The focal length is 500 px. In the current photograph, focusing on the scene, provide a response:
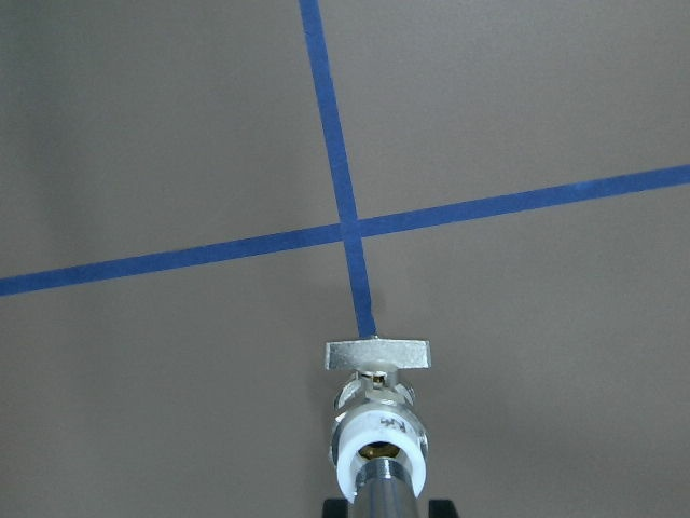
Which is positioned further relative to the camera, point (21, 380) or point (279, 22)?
point (21, 380)

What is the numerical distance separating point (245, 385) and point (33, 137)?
18.0 centimetres

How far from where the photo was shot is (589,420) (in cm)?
27.2

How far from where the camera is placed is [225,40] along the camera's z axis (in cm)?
26.5

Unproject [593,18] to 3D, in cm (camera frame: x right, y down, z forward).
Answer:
(12.9, -12.4, 25.7)

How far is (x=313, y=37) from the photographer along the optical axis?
0.862ft

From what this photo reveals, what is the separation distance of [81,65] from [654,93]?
0.305 m

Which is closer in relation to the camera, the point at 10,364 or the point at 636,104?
the point at 636,104

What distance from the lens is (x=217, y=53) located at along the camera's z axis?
0.871 ft

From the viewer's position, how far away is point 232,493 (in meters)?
0.284

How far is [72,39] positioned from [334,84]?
144 millimetres

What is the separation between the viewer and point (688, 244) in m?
0.263

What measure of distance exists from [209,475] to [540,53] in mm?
293

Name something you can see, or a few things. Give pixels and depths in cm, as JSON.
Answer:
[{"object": "chrome pipe", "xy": [382, 492], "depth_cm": 15.8}, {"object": "PPR valve", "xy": [377, 423], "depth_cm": 18.8}]

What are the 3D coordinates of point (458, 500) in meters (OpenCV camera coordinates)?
(0.064, 0.136, 0.279)

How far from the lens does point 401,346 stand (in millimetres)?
226

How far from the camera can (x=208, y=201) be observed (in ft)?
0.891
